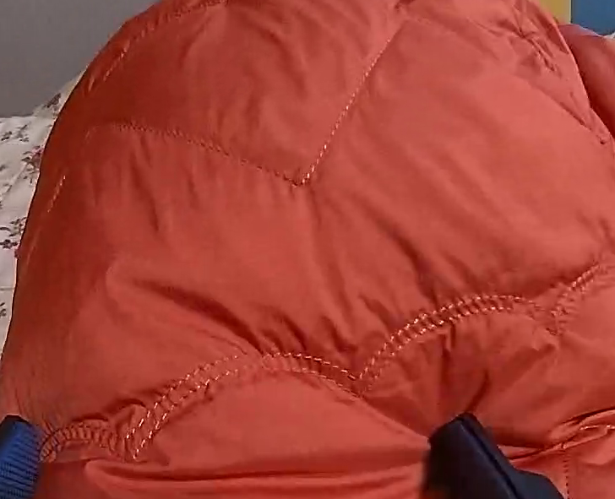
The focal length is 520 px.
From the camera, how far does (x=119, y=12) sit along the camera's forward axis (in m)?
1.27

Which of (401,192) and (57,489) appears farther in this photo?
(401,192)

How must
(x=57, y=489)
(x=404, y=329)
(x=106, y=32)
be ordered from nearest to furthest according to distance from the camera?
(x=57, y=489), (x=404, y=329), (x=106, y=32)

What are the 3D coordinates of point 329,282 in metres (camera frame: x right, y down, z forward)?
(0.004, 0.007, 0.104)

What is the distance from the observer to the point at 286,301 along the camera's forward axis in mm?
101

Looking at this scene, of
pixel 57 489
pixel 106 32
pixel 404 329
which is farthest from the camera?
pixel 106 32

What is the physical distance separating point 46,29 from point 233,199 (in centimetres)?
153.4

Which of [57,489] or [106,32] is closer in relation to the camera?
[57,489]

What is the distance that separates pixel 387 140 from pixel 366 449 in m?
0.07

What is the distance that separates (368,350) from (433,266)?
0.02 metres

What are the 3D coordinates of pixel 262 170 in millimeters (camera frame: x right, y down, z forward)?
(-9, -17, 110)

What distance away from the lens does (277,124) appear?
0.11 metres

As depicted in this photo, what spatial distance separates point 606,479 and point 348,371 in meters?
0.07

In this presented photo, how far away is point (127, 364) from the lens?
9.4 cm

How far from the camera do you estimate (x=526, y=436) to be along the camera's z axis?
0.11 m

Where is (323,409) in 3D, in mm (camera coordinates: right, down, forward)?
(3, 30, 95)

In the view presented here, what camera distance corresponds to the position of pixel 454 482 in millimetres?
96

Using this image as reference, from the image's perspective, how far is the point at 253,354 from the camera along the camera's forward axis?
0.322 feet

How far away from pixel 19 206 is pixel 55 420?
25.8 cm

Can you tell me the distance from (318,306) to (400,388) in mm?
24

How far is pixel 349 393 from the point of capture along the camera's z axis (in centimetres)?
10.1

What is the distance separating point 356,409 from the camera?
99 mm
